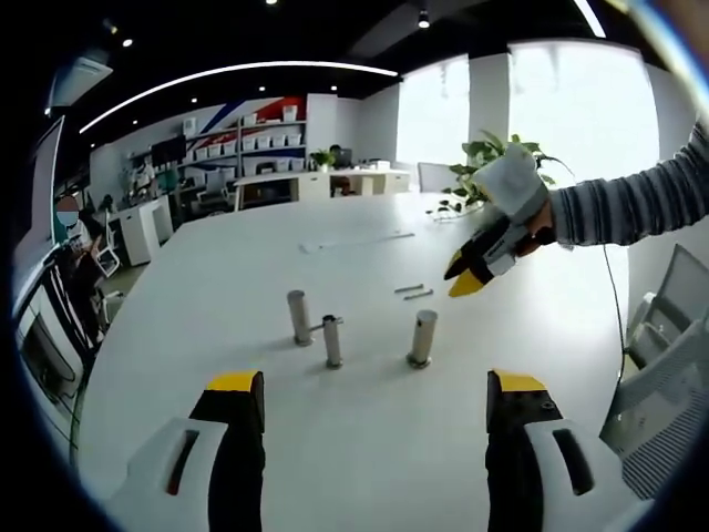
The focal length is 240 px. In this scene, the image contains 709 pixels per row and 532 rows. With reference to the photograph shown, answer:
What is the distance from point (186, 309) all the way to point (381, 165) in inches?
150.33

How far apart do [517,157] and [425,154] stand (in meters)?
3.759

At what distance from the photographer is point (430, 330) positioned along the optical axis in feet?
0.692

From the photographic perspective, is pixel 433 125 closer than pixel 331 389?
No

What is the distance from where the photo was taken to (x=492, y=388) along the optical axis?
0.087 m

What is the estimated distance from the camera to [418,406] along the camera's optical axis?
0.618 feet

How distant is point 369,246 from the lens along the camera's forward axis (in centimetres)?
53.1

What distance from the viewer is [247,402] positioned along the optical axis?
0.235ft

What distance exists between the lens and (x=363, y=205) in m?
0.920

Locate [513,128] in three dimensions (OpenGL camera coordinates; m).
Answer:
(1.607, 1.593, -1.902)

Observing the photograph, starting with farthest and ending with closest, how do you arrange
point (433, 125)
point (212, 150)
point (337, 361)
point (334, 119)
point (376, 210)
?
point (334, 119) > point (212, 150) > point (433, 125) > point (376, 210) > point (337, 361)

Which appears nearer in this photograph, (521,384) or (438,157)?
(521,384)

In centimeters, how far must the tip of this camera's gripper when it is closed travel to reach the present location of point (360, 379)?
11.4

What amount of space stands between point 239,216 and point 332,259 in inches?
22.54

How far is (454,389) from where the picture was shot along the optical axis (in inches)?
8.00

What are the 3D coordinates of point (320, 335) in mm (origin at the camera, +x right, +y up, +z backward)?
(-59, -78, -273)

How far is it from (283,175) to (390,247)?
2848 millimetres

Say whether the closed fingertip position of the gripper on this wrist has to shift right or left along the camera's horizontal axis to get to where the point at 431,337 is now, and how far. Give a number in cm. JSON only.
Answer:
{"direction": "right", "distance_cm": 5.7}

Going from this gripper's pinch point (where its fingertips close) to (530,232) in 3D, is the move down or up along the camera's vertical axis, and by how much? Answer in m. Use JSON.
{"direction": "up", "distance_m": 0.101}

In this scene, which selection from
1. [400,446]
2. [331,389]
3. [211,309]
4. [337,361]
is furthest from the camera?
[211,309]

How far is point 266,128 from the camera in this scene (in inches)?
152.78

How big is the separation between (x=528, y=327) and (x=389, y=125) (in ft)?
15.737

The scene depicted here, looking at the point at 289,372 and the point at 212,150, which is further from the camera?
the point at 212,150

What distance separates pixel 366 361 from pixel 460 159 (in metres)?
3.303

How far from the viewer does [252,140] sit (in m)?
3.733

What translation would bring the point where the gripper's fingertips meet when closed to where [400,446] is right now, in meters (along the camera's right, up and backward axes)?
(0.022, -0.085, -0.037)

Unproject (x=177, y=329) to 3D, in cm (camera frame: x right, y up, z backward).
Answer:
(-27.6, -8.5, -24.6)
